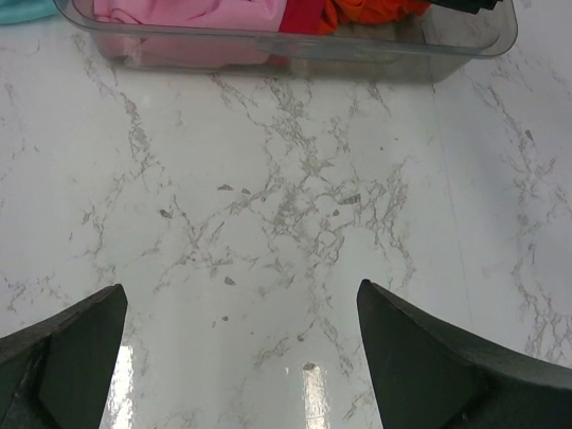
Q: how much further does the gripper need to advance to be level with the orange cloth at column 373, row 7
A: 37.8 cm.
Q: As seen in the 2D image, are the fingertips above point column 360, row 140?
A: No.
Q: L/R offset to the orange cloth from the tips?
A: Right: 13.6 cm.
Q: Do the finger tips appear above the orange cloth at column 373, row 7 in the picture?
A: No.
